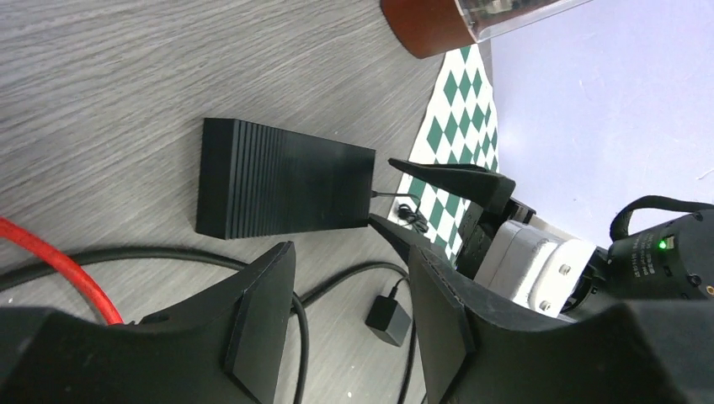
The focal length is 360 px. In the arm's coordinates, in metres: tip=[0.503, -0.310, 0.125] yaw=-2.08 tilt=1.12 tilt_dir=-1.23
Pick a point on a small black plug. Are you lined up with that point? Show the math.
Small black plug: at (387, 321)
Where the gripper would land if lowered straight down: (230, 224)
Offset right in the picture ≈ 0.185 m
Offset up in the picture ≈ -0.129 m
Picture right, in the arm's axes = (cos(yaw), sin(yaw)) = (cos(-2.08), sin(-2.08)) = (-0.487, -0.873)
Picture up, in the arm's axes = (-sin(yaw), cos(yaw)) = (0.873, -0.487)
Move = offset right * picture right + offset up * picture up = 0.185 * (-0.487, -0.873) + (-0.129) * (0.873, -0.487) = (-0.203, -0.099) m
Target = tip + move = (0.503, -0.310) + (-0.203, -0.099) = (0.300, -0.409) m
Distance to move = sqrt((-0.203)^2 + (-0.099)^2) = 0.226 m
Lined up (within 0.02 m)? 0.226 >= 0.02, so no
